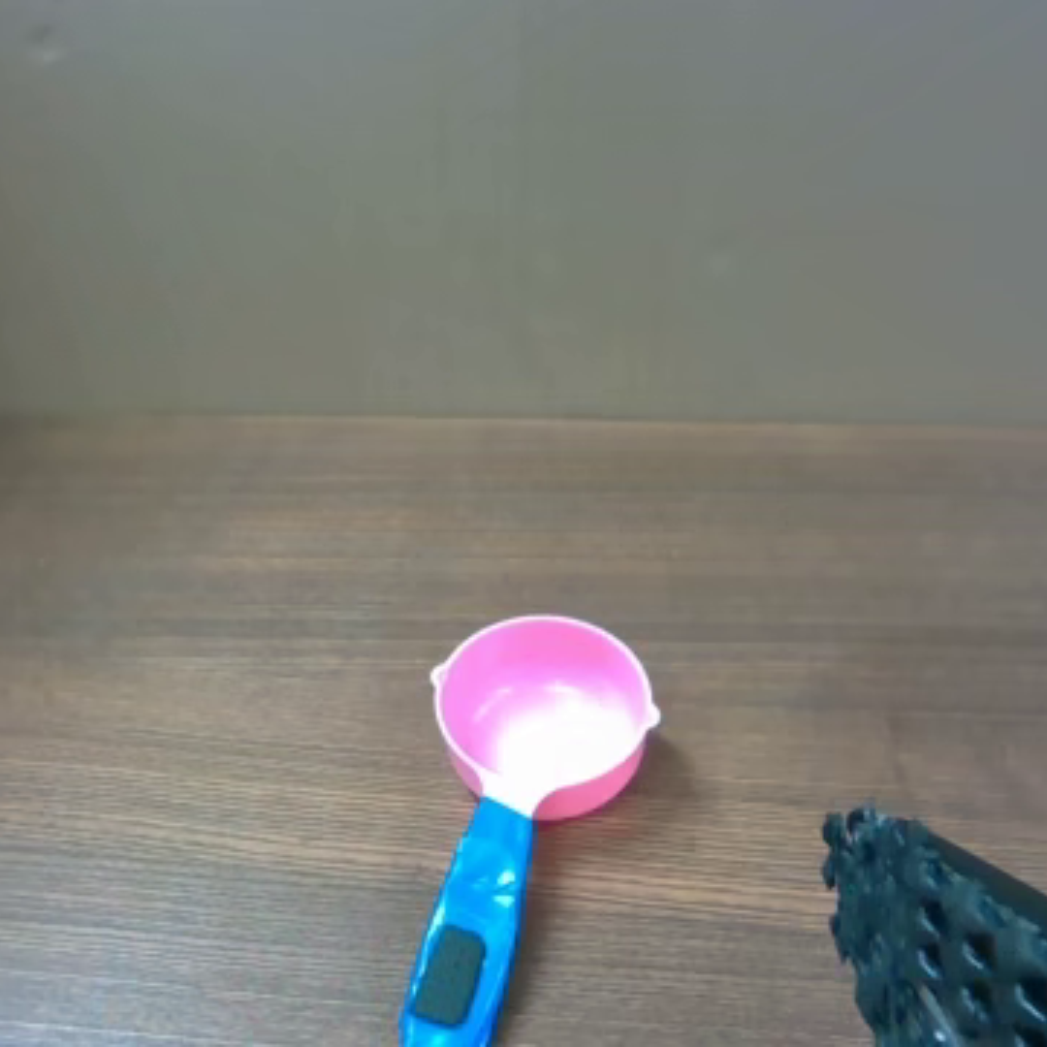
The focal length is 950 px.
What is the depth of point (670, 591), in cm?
43.6
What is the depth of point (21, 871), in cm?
31.3
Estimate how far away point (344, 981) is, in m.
0.273
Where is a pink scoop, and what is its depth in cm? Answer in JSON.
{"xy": [548, 713], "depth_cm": 34.9}
